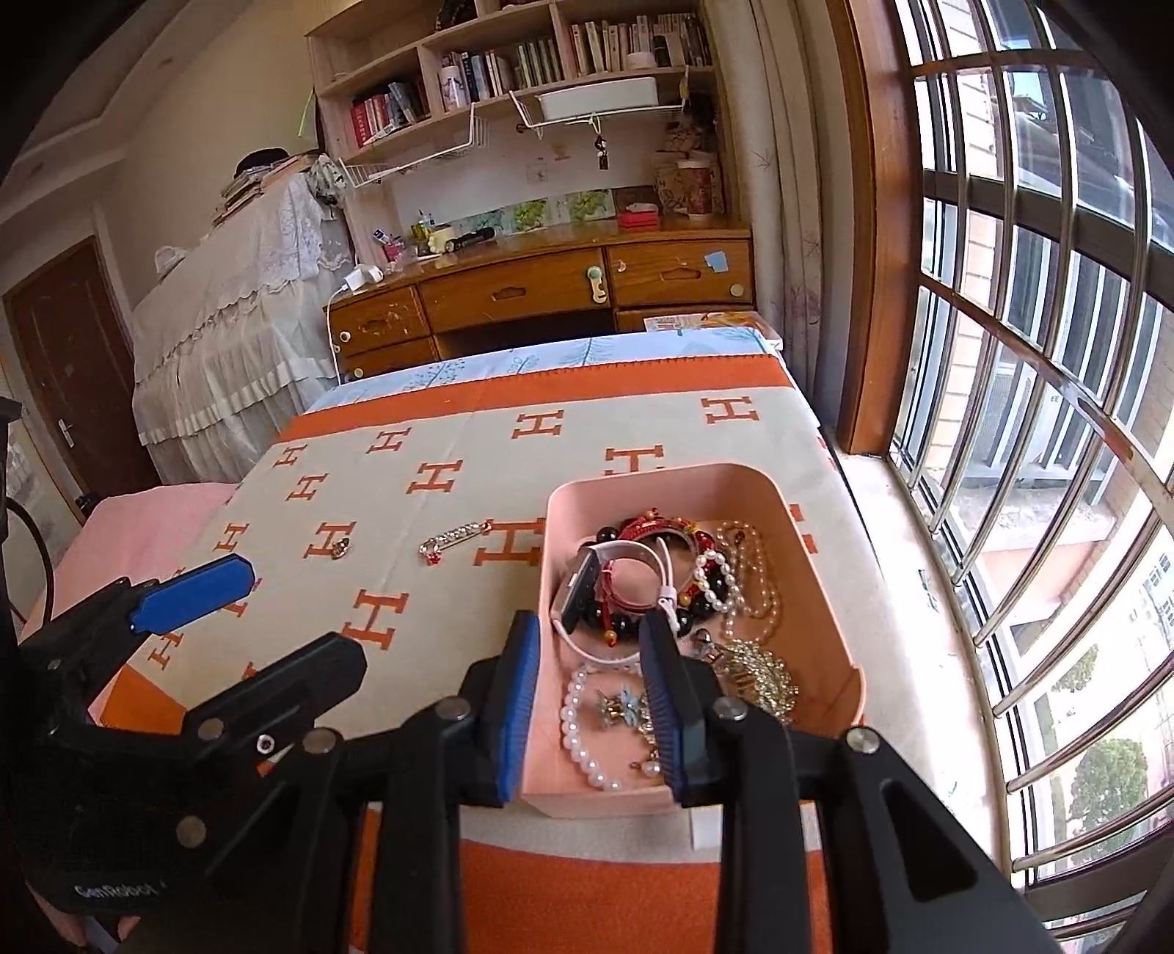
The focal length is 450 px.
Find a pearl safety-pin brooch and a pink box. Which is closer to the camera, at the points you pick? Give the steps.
Pearl safety-pin brooch: pixel (458, 534), depth ≈ 31.2 cm
Pink box: pixel (711, 494), depth ≈ 26.7 cm
Depths: 26.7 < 31.2
Closer: pink box
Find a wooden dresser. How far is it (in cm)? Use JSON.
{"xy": [515, 289], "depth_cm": 99.9}
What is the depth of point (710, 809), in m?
0.133
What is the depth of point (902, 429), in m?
0.749
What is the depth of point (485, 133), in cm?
109.9
